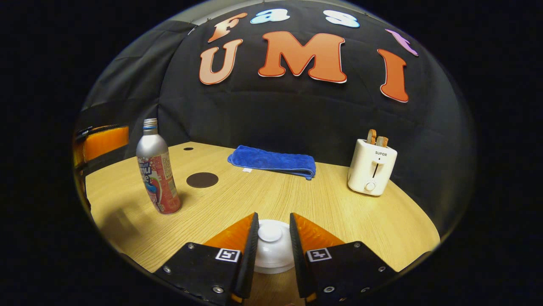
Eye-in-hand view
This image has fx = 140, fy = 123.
Prompt: How much extra depth does the spot at (x=202, y=179) have over the wooden table at (x=262, y=199) (mm)? Just the number.
Response: 60

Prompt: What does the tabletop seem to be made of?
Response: It looks like light-coloured wood or a wood-look laminate.

Prompt: Say the depth of the spot at (x=271, y=247). Report lengths in mm. Just the number.
Response: 104

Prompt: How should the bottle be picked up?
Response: Grip it gently around the middle of its body and keep it upright so it doesn't tip or spill.

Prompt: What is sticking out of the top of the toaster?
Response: Browned pieces that look like slices of bread are sticking out of the toaster's top.

